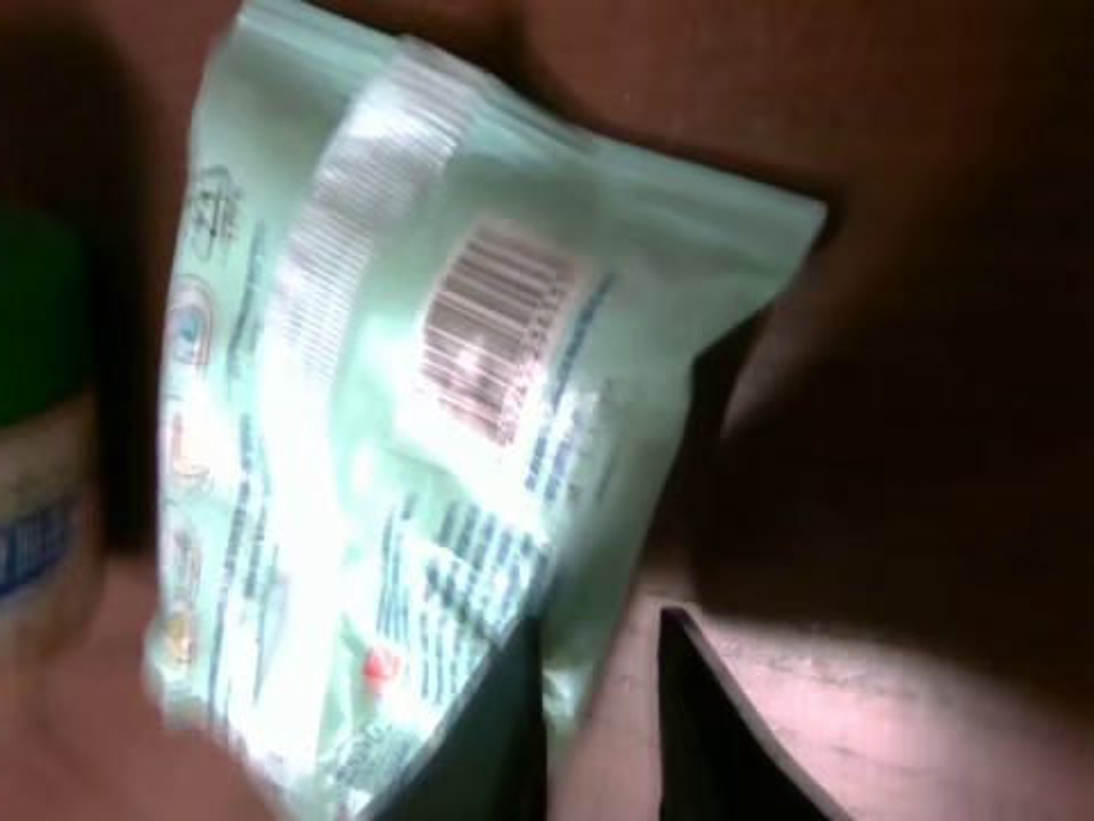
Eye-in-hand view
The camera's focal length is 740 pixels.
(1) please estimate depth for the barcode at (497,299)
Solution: 8.1 centimetres
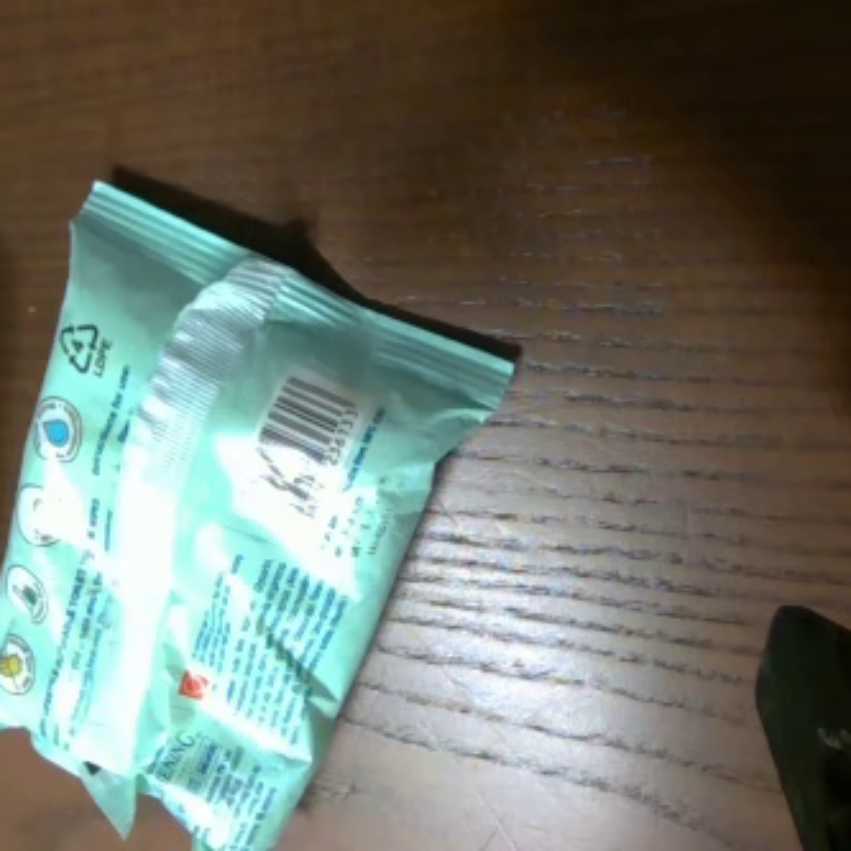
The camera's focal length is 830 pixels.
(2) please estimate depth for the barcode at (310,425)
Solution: 13.9 centimetres
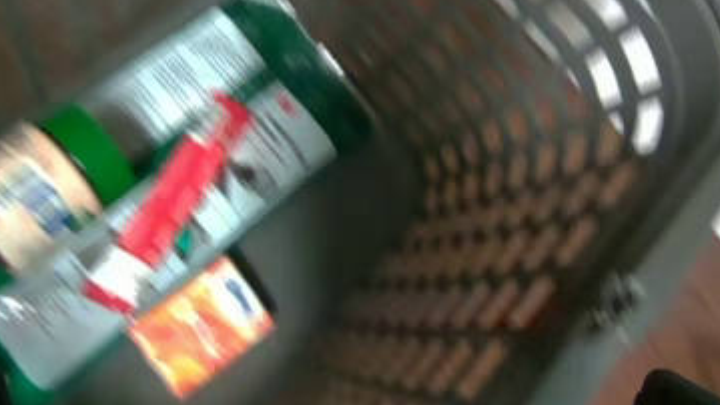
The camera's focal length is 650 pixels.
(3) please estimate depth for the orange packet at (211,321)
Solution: 39.4 centimetres
